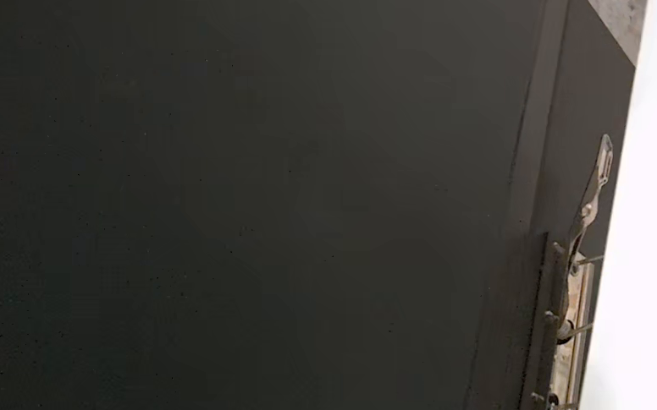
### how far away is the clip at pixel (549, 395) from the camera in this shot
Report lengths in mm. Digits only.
155

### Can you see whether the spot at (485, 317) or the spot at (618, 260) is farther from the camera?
spot at (485, 317)

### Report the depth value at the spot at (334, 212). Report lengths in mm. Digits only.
133

